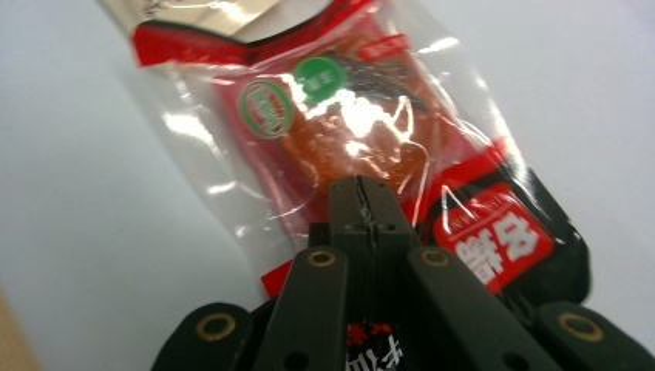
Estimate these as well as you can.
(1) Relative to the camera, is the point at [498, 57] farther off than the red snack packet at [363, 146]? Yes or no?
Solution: Yes
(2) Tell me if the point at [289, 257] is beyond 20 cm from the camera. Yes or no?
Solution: No
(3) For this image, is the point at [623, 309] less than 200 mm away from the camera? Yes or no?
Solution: Yes
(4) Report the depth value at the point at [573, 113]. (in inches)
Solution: That's 6.3 in.
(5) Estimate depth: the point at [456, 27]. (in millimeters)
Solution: I'd estimate 162 mm.
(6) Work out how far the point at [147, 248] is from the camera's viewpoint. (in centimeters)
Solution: 11.4 cm, roughly.
